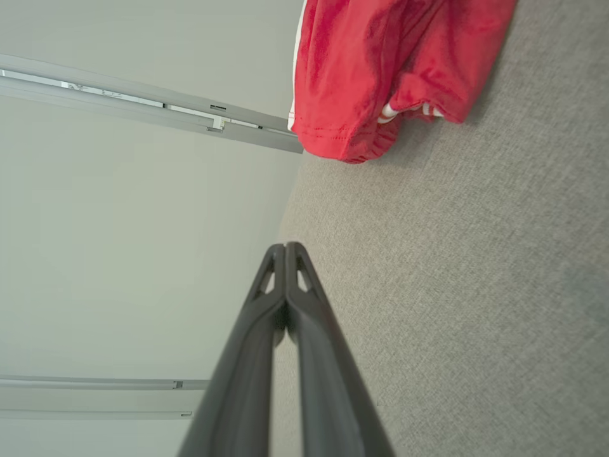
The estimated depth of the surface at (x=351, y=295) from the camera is 25.3 centimetres.
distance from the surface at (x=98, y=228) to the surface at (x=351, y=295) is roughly 78.1 centimetres
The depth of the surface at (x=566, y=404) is 12.3 centimetres.
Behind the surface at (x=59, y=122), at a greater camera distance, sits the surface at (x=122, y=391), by 48.9 centimetres.
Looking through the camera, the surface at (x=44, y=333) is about 91.9 centimetres away.
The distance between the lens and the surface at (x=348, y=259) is 26.4 centimetres.
